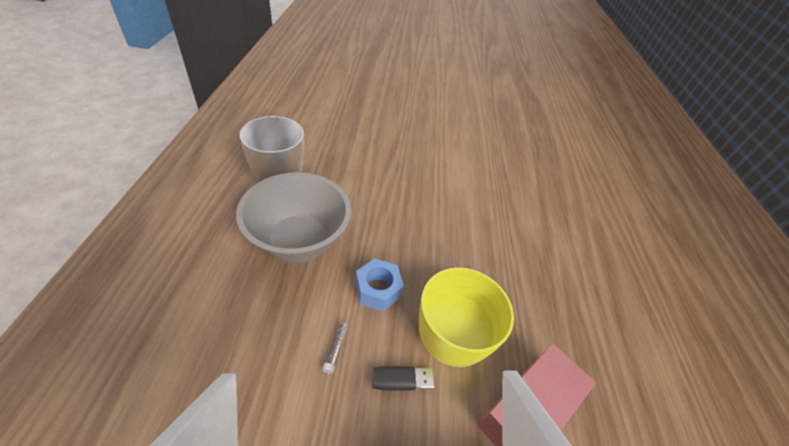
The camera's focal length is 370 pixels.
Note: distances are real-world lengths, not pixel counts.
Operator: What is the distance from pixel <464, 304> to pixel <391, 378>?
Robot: 8.0 centimetres
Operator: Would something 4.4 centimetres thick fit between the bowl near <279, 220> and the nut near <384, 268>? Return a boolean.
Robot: False
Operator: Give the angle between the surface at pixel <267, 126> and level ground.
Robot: 88 deg
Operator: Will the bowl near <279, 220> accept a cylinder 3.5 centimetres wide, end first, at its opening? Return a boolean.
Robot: True
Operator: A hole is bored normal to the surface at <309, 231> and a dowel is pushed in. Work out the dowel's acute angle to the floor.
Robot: 90 deg
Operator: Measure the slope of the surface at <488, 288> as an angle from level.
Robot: 86 deg
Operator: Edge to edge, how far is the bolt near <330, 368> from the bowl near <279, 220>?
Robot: 5.4 centimetres
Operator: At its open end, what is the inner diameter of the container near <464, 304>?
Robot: 5.9 centimetres
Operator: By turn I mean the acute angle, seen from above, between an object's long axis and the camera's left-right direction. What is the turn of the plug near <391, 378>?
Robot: 2 deg
